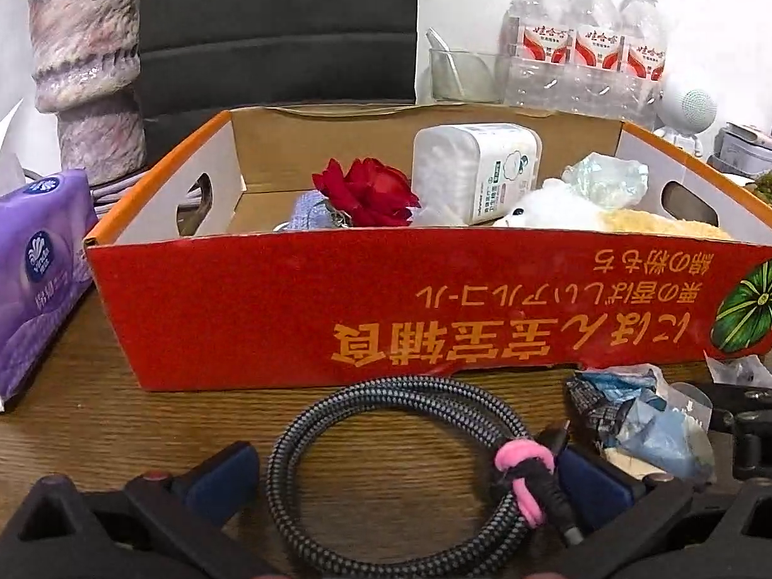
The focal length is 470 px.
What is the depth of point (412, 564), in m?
0.117
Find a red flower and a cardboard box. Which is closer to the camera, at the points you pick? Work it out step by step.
Red flower: at (375, 194), depth ≈ 19.4 cm
Cardboard box: at (228, 305), depth ≈ 15.3 cm
Compare the depths: 15.3 < 19.4
Closer to the camera: cardboard box
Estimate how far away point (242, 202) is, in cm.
33.6
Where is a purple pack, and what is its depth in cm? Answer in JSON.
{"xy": [35, 245], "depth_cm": 17.9}
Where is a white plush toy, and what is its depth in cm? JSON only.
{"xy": [554, 205], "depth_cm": 23.1}
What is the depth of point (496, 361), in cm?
18.6
